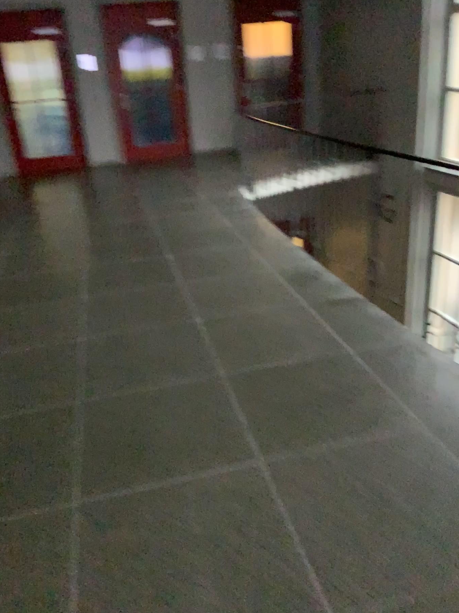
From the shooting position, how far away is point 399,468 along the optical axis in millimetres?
1991

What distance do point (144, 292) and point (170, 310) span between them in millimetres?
389

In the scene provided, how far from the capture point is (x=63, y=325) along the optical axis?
3352mm

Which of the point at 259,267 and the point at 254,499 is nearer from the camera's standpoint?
the point at 254,499

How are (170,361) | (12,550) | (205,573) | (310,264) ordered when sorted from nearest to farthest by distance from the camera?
(205,573) < (12,550) < (170,361) < (310,264)

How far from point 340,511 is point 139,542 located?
666 mm

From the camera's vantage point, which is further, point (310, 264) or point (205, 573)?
point (310, 264)

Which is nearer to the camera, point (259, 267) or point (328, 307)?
point (328, 307)

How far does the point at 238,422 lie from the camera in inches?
91.1

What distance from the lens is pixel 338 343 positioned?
2.92 metres

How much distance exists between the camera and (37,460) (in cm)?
217

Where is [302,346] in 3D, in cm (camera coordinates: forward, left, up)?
(291, -39, -21)

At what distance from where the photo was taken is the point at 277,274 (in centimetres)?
392

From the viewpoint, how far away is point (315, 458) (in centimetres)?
207

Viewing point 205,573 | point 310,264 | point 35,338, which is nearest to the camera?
point 205,573

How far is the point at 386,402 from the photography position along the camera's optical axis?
7.82 feet

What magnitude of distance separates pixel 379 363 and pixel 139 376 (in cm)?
119

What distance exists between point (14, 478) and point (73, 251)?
114 inches

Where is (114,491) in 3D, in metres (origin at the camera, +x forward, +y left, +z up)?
(1.98, 0.42, -0.67)

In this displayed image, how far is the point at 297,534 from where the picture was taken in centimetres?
175

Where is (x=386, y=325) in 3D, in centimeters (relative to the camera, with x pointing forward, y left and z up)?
(306, -88, -11)

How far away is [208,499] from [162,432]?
1.48ft

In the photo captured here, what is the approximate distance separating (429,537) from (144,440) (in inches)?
44.3
